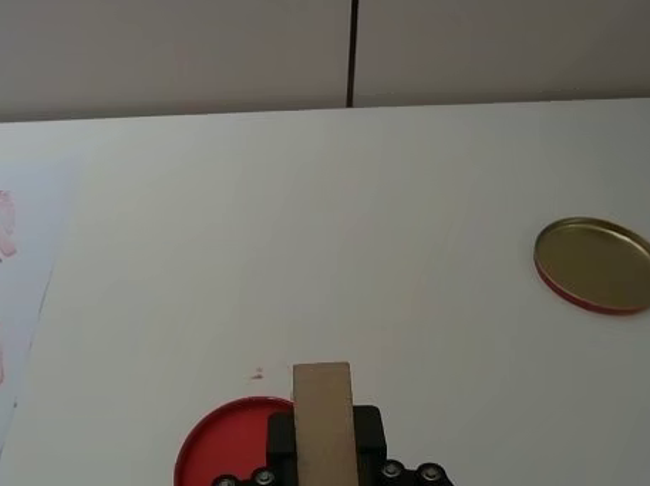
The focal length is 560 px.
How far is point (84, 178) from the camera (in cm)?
32.7
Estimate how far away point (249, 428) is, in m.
0.228
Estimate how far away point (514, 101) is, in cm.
38.3
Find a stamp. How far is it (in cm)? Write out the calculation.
Position in the image: (325, 441)
Opposite edges: (296, 447), (356, 444)
Span in pixels = sqrt((356 - 296)^2 + (447 - 444)^2) = 60 px
Physical span ≈ 1.7 cm
Depth = focal length * physical span / span in pixels = 560 * 1.7 / 60 = 15.9 cm
